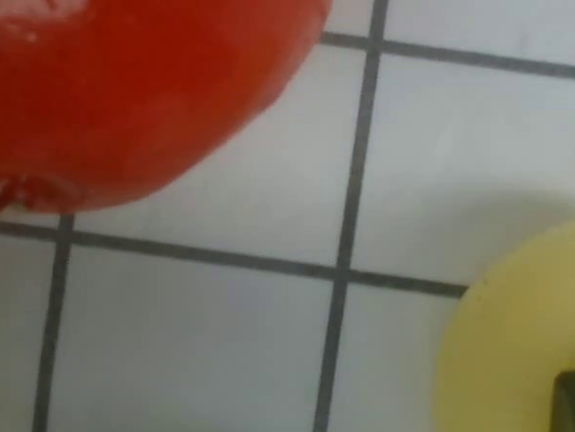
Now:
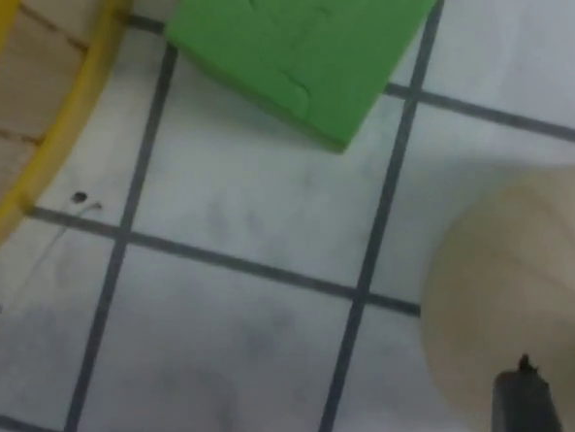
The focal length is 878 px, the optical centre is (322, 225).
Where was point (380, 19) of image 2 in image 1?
out of view
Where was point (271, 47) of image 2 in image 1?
out of view
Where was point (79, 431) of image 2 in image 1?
out of view
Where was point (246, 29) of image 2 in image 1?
out of view
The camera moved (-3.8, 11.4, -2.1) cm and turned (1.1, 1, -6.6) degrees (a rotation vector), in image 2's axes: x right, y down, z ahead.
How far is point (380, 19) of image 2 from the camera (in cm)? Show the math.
In image 1: out of view, so can't triangulate
Estimated depth ≈ 14.2 cm
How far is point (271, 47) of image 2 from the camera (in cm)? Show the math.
In image 1: out of view, so can't triangulate
Estimated depth ≈ 14.1 cm
